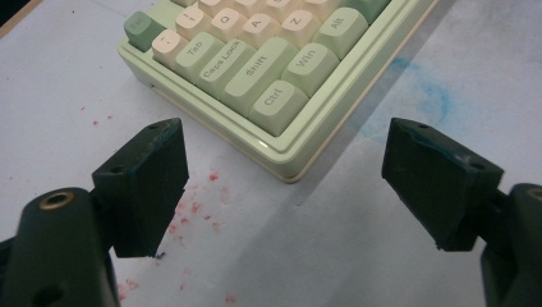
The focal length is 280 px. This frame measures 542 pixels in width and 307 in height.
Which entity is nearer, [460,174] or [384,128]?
[460,174]

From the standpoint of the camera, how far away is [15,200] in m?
0.183

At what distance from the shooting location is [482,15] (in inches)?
5.42

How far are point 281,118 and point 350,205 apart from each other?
0.155 feet

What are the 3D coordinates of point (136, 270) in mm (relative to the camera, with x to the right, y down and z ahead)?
(-66, 57, 135)

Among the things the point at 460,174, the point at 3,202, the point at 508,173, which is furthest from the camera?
the point at 3,202

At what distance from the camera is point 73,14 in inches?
10.89

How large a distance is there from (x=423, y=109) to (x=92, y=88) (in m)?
0.226

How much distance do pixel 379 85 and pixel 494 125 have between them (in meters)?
0.051

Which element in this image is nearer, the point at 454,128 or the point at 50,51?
the point at 454,128

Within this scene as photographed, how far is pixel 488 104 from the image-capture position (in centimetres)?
11.9

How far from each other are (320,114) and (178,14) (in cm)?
11.4

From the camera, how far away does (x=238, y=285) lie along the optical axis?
0.387 feet

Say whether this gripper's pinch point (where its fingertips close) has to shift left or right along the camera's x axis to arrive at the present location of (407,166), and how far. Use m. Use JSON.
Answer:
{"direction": "right", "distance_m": 0.040}

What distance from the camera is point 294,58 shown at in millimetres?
125

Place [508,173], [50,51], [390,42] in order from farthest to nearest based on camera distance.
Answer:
[50,51] > [390,42] > [508,173]

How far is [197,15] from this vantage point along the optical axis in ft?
0.497

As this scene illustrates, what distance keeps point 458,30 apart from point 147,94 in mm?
187

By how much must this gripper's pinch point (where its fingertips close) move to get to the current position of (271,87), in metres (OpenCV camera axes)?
(-0.005, -0.024, 0.014)

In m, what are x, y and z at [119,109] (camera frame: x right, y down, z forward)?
(-0.105, -0.031, 0.192)

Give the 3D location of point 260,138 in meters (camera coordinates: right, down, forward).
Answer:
(-0.005, -0.007, 0.120)

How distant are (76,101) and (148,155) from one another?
7.08 inches

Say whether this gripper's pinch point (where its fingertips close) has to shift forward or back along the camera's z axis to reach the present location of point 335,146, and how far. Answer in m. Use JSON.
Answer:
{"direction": "forward", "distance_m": 0.024}

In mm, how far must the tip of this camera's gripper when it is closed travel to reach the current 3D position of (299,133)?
12

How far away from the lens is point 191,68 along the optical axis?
14.0 cm

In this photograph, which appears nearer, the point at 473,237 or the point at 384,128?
the point at 473,237

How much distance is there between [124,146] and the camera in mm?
84
